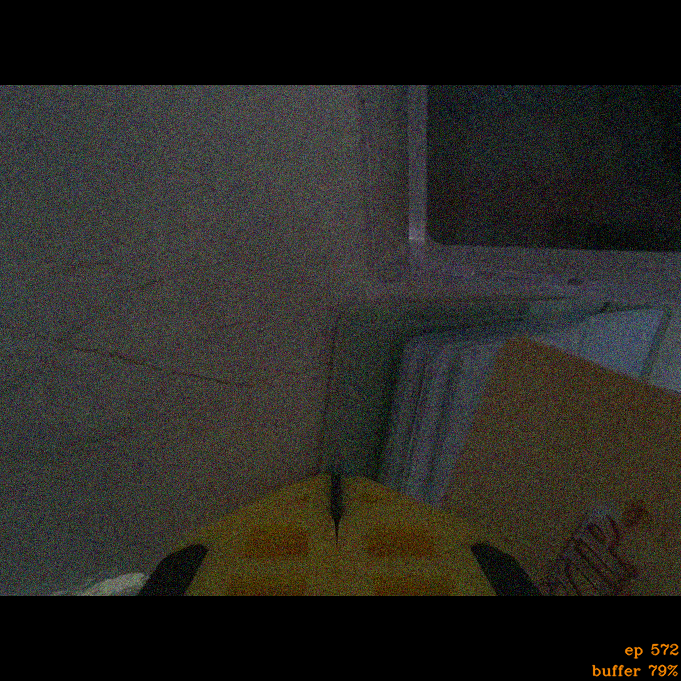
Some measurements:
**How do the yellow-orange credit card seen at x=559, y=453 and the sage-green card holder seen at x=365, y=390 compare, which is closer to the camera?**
the yellow-orange credit card

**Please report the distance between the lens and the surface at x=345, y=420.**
approximately 89 millimeters

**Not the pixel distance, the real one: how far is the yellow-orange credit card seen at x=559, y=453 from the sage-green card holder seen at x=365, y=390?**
approximately 37 millimeters

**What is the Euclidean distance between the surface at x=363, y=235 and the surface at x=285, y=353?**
approximately 27 millimeters

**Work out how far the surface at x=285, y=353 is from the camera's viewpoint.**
approximately 78 millimeters

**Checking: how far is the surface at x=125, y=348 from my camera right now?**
approximately 62 millimeters

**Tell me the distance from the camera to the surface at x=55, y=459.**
approximately 62 millimeters

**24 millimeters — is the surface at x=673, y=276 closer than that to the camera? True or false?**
false

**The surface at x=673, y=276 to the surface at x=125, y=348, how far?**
approximately 79 millimeters

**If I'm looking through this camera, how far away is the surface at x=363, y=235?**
approximately 79 millimeters

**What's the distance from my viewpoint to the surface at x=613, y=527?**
approximately 61 millimeters

